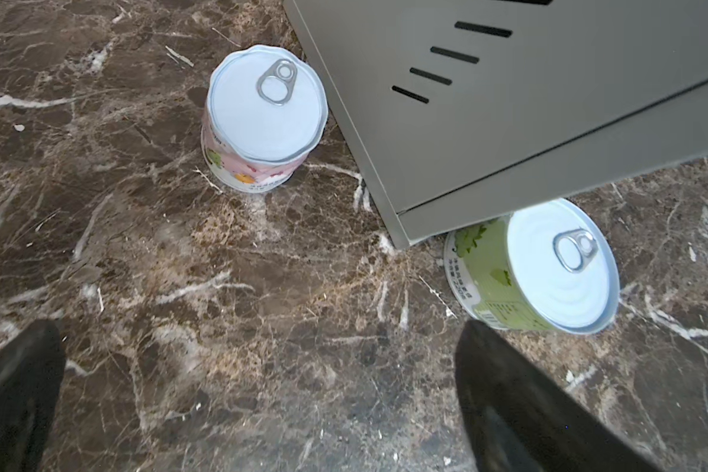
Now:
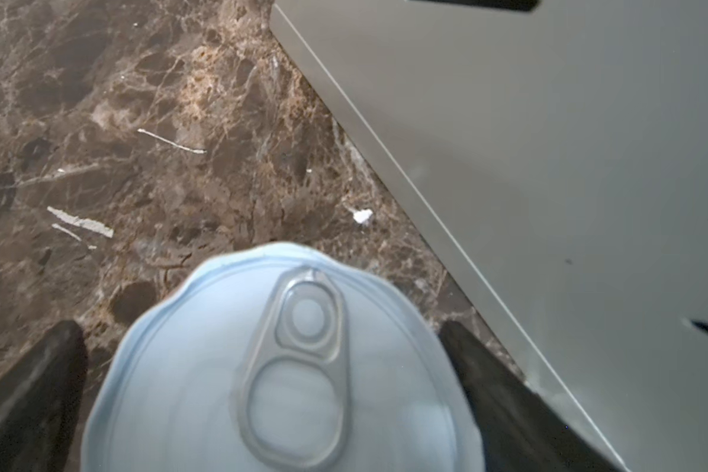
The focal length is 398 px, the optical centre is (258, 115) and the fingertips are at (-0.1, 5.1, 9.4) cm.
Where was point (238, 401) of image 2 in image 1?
[258, 83]
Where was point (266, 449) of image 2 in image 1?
[264, 96]
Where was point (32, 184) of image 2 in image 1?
[160, 35]
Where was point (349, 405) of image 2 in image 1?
[291, 90]
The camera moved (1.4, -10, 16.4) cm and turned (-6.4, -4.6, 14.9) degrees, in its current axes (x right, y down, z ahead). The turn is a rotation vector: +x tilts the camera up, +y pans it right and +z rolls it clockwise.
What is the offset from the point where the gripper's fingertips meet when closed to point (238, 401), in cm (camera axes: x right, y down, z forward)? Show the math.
Same point in image 1: (258, 83)
Lens distortion: small
Without the rotation = (258, 83) rotated by (6.4, 4.6, -14.9) degrees = (276, 35)
Shift in y = 35 - 401 = -366 px
Pixels from centre = 35 - 115 = -80 px
Depth = (focal length · move down - pixels from centre · move ahead) / shift = (398 · (-10) - (-80) · 16.4) / (-366) = (-3980 - (-1312)) / (-366) = -2668 / (-366) = 7.3 cm
Right of the camera ≈ -0.4 cm
Down from the camera ≈ 4.9 cm
From the fingertips = (right, down, depth) - fingertips = (-0.4, 4.9, 7.3) - (-0.1, 5.1, 9.4) = (-0.3, -0.2, -2.1) cm
Between the fingers? maybe
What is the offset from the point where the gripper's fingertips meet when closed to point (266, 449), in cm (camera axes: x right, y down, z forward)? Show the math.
Same point in image 1: (264, 96)
Lens distortion: small
Without the rotation = (264, 96) rotated by (6.4, 4.6, -14.9) degrees = (285, 46)
Shift in y = 46 - 449 = -403 px
Pixels from centre = 46 - 115 = -69 px
Depth = (focal length · move down - pixels from centre · move ahead) / shift = (398 · (-10) - (-69) · 16.4) / (-403) = (-3980 - (-1131.6)) / (-403) = -2848.4 / (-403) = 7.1 cm
Right of the camera ≈ 0.1 cm
Down from the camera ≈ 5.5 cm
From the fingertips = (right, down, depth) - fingertips = (0.1, 5.5, 7.1) - (-0.1, 5.1, 9.4) = (0.2, 0.4, -2.3) cm
Between the fingers? yes
